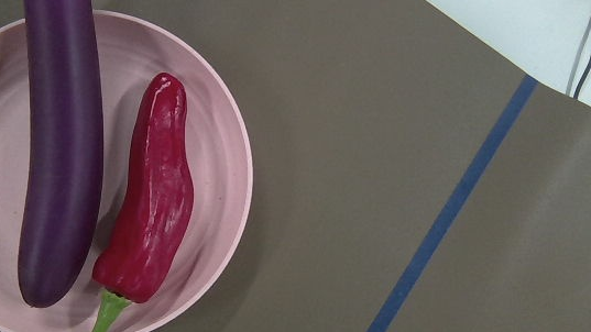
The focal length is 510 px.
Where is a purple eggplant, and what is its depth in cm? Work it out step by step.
Position in the image: (64, 192)
Endpoints: (30, 109), (102, 109)
Span in the image = 102 − 30 = 72 px
Physical span ≈ 3.8 cm
Distance = focal length × physical span / span in the image = 510 × 3.8 / 72 = 26.9 cm
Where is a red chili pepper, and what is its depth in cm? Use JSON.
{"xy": [132, 268], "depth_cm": 28.0}
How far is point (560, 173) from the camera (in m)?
0.350
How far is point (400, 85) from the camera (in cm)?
34.9
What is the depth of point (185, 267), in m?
0.316
